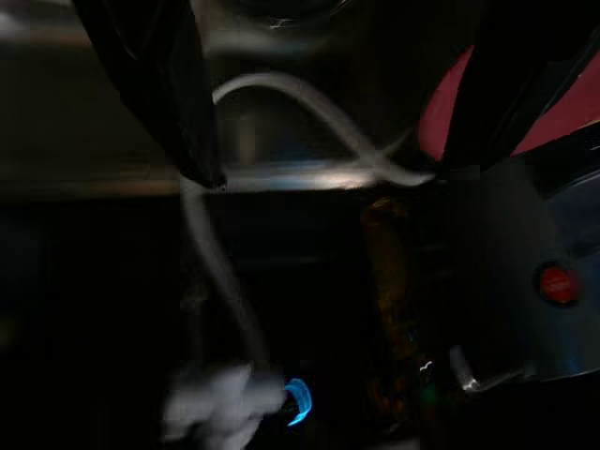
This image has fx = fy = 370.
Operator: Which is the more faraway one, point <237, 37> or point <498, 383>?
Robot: point <237, 37>
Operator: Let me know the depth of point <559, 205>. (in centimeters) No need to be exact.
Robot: approx. 40 centimetres
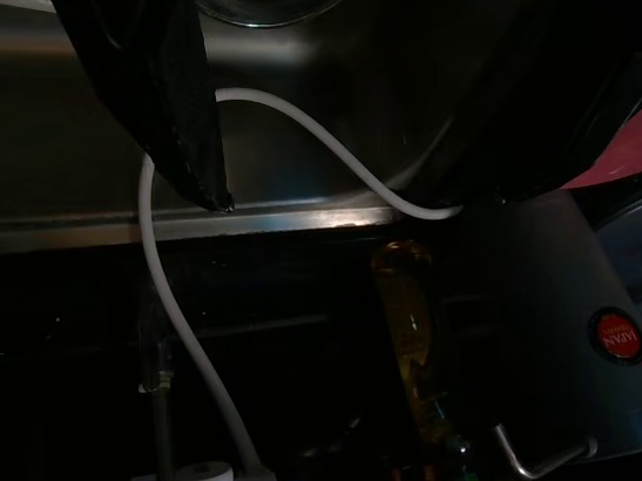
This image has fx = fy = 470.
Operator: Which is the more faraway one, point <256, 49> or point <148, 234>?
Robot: point <256, 49>
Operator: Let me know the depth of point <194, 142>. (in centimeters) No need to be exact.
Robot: approx. 9 centimetres
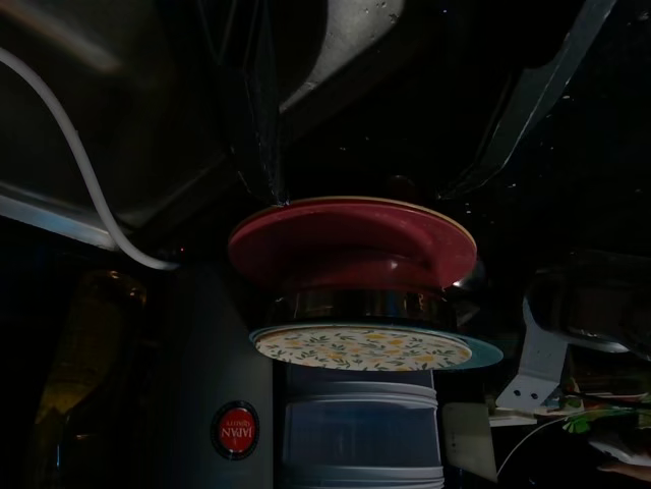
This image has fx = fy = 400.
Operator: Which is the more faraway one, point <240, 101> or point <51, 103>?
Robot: point <51, 103>
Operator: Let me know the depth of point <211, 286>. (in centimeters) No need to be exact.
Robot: approx. 40 centimetres
